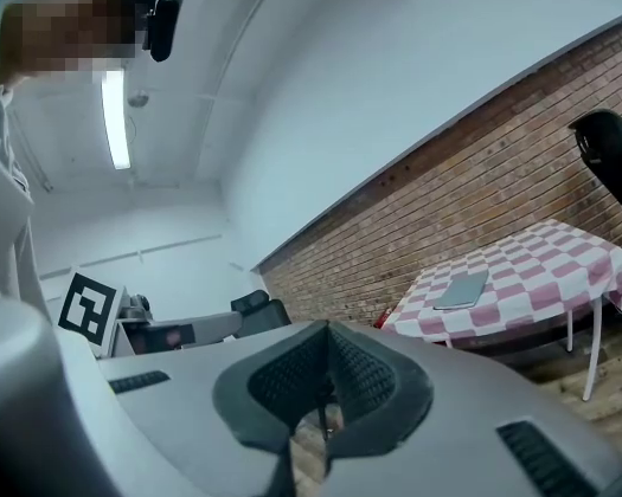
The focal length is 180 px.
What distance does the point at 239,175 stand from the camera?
227.0cm

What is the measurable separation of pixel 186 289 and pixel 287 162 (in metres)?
2.086

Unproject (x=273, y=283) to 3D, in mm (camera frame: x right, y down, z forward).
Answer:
(-540, 499, 2537)

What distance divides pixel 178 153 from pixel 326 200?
2.320 metres

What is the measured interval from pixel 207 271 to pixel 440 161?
2.881 metres

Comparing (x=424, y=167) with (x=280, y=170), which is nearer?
(x=424, y=167)

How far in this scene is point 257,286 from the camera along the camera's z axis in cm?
273.3

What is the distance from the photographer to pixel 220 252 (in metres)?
2.643

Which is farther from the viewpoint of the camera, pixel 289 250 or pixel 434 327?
pixel 289 250

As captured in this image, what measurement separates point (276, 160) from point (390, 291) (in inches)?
60.85

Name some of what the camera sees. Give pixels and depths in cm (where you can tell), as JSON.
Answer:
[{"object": "notebook", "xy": [463, 290], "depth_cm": 49.4}, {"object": "table", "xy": [540, 270]}]

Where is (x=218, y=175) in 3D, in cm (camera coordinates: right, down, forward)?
(-161.4, -121.8, 278.5)

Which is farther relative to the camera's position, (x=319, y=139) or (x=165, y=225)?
(x=165, y=225)

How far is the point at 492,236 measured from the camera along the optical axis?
2.223ft

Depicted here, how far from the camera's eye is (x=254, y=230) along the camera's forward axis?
2271 mm

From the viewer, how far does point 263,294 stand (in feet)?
5.282

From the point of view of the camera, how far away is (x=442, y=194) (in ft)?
2.719

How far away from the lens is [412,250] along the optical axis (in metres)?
1.043
